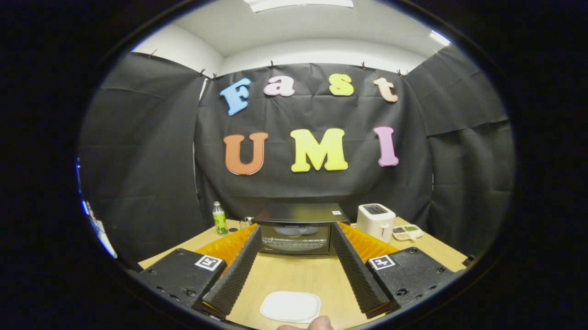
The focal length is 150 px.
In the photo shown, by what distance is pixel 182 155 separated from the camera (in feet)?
2.436

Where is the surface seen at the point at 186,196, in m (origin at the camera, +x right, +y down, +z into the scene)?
(-0.745, 0.218, 0.758)

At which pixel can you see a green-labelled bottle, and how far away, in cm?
(219,218), 59.1 cm

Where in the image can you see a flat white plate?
(290, 306)

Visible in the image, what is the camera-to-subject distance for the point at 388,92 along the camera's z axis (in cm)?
84.2

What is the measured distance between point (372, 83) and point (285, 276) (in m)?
1.439

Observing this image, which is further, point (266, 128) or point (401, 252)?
point (266, 128)

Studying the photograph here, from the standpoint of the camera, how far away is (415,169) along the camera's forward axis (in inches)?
31.74

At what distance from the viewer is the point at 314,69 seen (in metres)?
0.914

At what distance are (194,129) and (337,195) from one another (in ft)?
3.596

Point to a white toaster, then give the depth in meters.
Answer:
(375,221), 0.462 meters

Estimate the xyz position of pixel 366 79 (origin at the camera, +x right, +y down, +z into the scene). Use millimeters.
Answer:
(557, -826, 883)

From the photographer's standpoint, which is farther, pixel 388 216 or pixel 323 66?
pixel 323 66

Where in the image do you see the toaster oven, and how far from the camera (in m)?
(297, 228), 0.439 m

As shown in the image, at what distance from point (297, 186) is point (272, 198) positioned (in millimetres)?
175

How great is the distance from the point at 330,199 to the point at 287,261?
49.6 centimetres

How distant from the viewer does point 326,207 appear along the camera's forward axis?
60.0cm

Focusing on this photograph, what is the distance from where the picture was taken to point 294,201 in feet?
2.779

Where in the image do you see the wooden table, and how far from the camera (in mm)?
(298, 275), 355 mm

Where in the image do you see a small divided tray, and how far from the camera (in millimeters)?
(406,233), 485 millimeters

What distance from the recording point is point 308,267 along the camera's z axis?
40.1 cm

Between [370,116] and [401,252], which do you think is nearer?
[401,252]

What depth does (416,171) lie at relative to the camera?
805 mm
